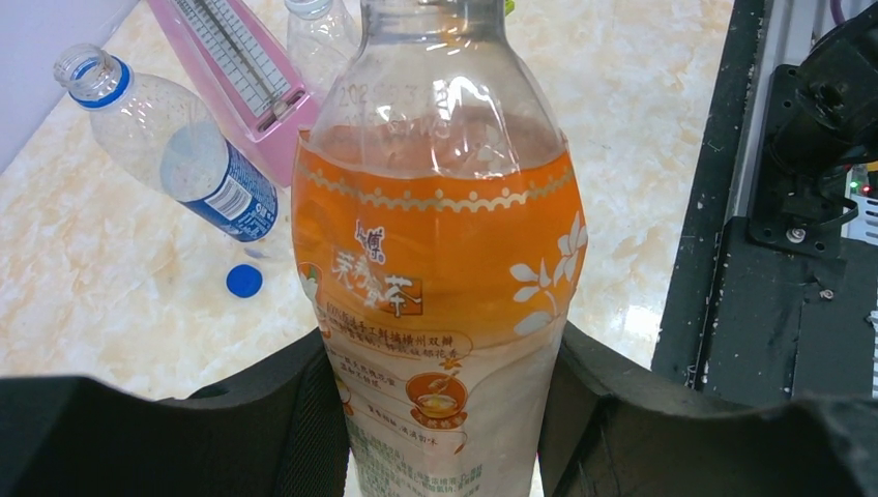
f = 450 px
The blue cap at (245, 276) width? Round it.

3 centimetres

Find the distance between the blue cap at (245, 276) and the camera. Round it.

41 centimetres

